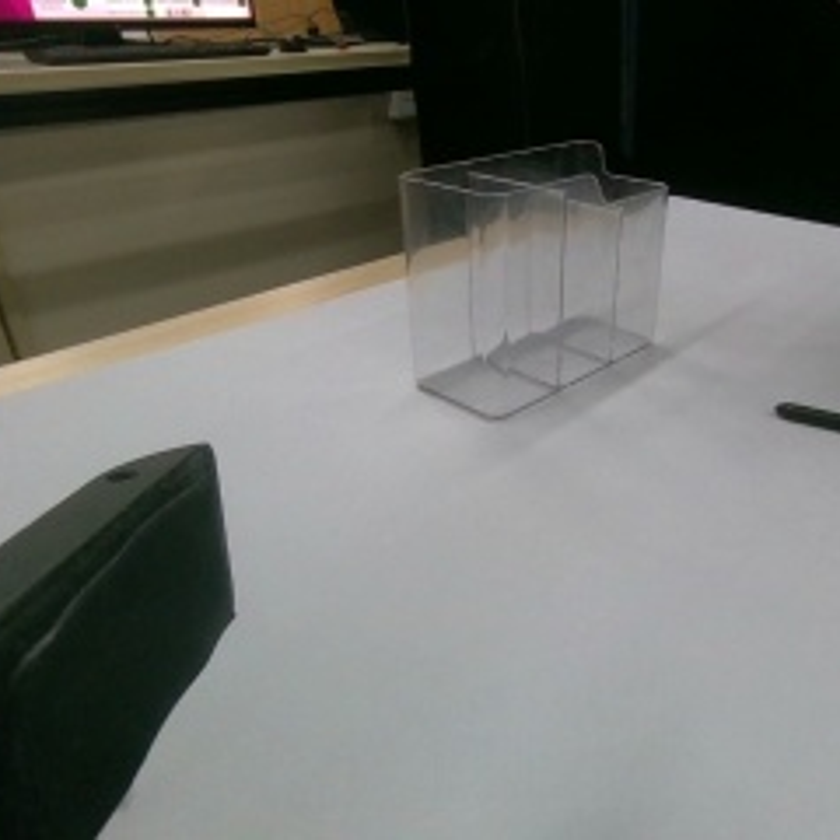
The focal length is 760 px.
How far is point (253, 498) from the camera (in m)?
0.289
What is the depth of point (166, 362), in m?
0.399
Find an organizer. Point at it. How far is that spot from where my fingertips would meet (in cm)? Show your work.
Where the fingertips would meet: at (587, 471), depth: about 11.4 cm
Organizer: at (533, 232), depth: about 31.5 cm
Forward = object depth - fingertip depth = 31.5 - 11.4 = 20.1 cm
Right of the fingertips: about -0.5 cm
Down from the fingertips: about -8.5 cm
Total distance = sqrt(forward^2 + right^2 + down^2) = sqrt(20.1^2 + (-0.5)^2 + (-8.5)^2) = 21.8 cm
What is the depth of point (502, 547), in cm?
26.4
